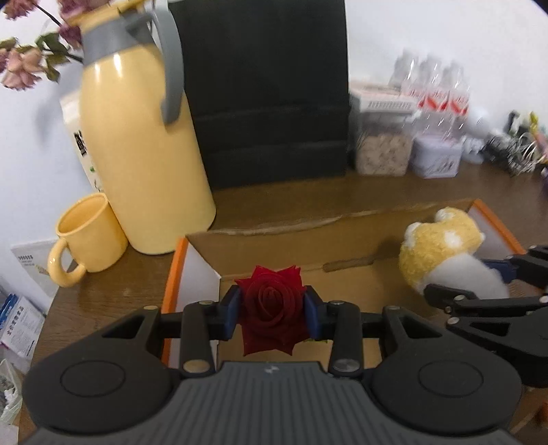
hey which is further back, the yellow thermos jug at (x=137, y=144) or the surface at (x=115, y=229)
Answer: the surface at (x=115, y=229)
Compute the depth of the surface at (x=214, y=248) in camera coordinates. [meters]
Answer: about 0.242 meters
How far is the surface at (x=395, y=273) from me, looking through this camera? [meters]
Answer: about 0.256 meters
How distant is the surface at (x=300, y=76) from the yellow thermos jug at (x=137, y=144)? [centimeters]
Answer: about 23.9 centimeters
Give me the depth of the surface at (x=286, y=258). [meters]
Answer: about 0.263 meters
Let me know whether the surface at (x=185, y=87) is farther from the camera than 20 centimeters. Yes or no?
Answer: yes
